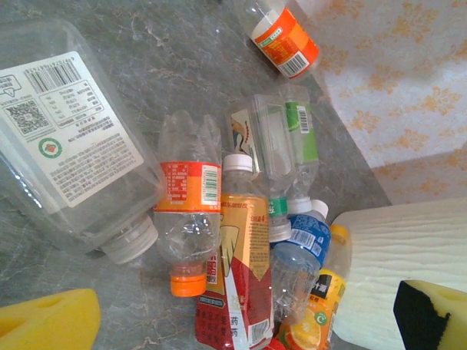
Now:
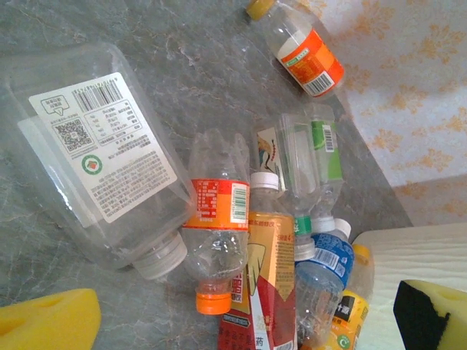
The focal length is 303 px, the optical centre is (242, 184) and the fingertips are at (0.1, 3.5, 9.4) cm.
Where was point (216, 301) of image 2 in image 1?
[191, 283]
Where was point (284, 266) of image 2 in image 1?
[258, 247]
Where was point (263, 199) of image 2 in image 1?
[237, 182]
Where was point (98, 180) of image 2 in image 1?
[58, 164]
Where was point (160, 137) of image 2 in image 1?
[124, 119]
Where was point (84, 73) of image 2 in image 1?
[37, 52]
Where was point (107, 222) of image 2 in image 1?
[70, 207]
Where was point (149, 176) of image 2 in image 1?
[113, 159]
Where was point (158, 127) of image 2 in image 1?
[123, 109]
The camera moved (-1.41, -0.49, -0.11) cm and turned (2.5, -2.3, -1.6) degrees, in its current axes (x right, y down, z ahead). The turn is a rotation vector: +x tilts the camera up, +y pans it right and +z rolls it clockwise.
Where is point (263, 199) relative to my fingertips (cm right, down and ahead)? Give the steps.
Match in image 1: (237, 182)
Lens distortion: small
With the camera's turn undone = (237, 182) rotated by (-2.5, 2.3, 1.6) degrees = (249, 195)
Shift in x = 249 - 263 = -14 px
Pixels from centre = 249 - 242 = 7 px
Depth = (focal length * move right - pixels from centre * move ahead) / shift = (303 * (-1.41) - 7 * (-0.11)) / (-14) = (-427.23 - (-0.77)) / (-14) = -426.46 / (-14) = 30.5 cm
Right of the camera = (x - centre x) * depth / focal length = (263 - 242) * 30.5 / 303 = 2.1 cm
Down from the camera = (y - centre y) * depth / focal length = (199 - 184) * 30.5 / 303 = 1.5 cm
From the fingertips = (right, down, depth) - fingertips = (2.1, 1.5, 30.5) - (0.1, 3.5, 9.4) = (2.0, -2.0, 21.1) cm
Between the fingers? no
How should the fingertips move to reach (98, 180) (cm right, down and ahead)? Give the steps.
Match in image 1: (58, 164)
Lens distortion: small
With the camera's turn undone = (58, 164) rotated by (-2.5, 2.3, 1.6) degrees = (75, 173)
Shift in x = 75 - 98 = -23 px
Pixels from centre = 75 - 242 = -167 px
Depth = (focal length * move right - pixels from centre * move ahead) / shift = (303 * (-1.41) - (-167) * (-0.11)) / (-23) = (-427.23 - 18.37) / (-23) = -445.6 / (-23) = 19.4 cm
Right of the camera = (x - centre x) * depth / focal length = (98 - 242) * 19.4 / 303 = -9.2 cm
Down from the camera = (y - centre y) * depth / focal length = (180 - 184) * 19.4 / 303 = -0.3 cm
From the fingertips = (right, down, depth) - fingertips = (-9.2, -0.3, 19.4) - (0.1, 3.5, 9.4) = (-9.3, -3.8, 10.0) cm
Between the fingers? no
